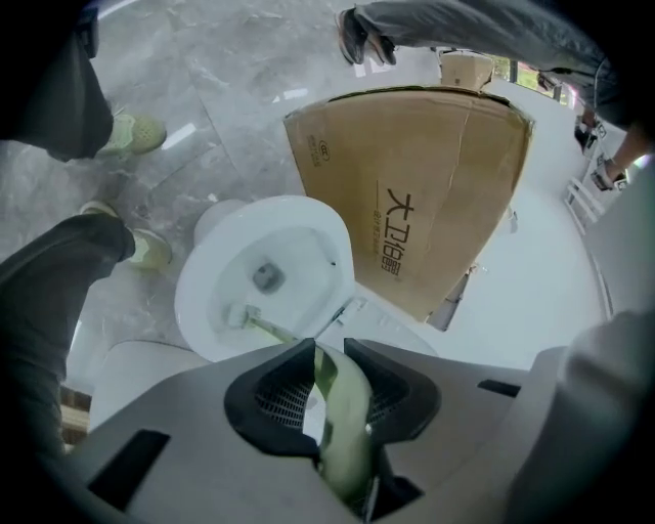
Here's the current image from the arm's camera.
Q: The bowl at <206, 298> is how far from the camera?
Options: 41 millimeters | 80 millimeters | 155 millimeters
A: 155 millimeters
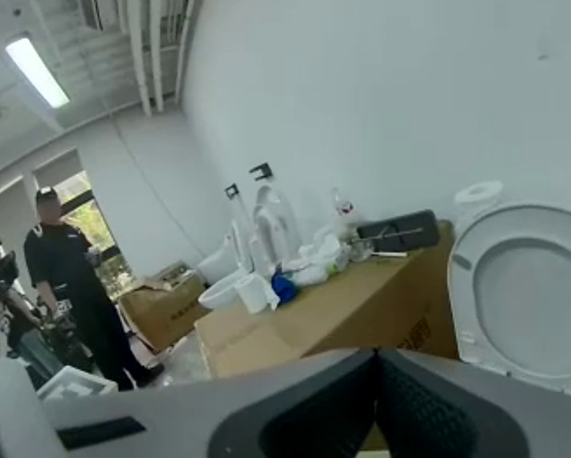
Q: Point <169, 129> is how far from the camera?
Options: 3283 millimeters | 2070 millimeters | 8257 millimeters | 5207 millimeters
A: 3283 millimeters
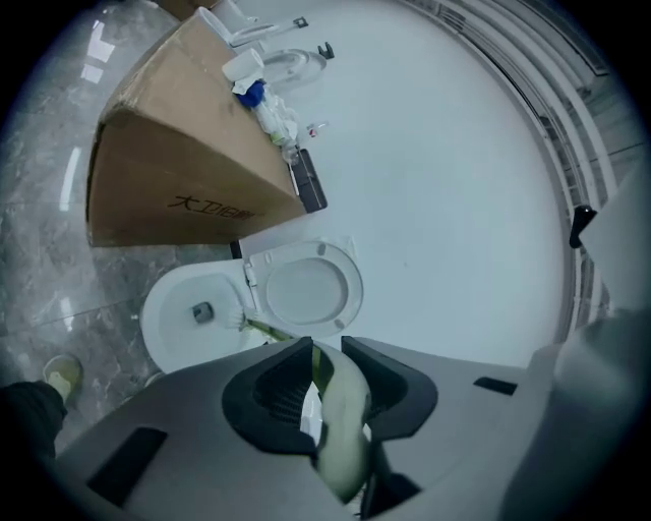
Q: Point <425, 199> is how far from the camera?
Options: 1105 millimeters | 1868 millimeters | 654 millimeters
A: 654 millimeters
